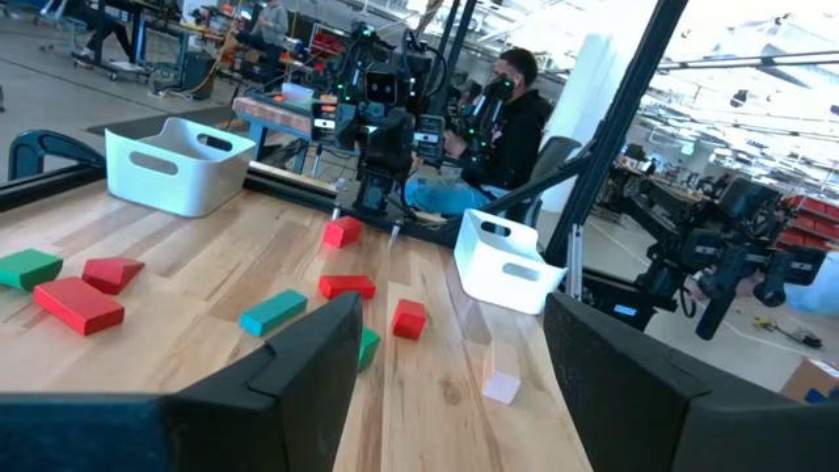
Estimate the left/right move needed to align the gripper with the green block at column 30, row 268.
left 32.6cm
In the approach direction, what's the distance between the fingertips and the green block at column 30, row 268?
21.2cm
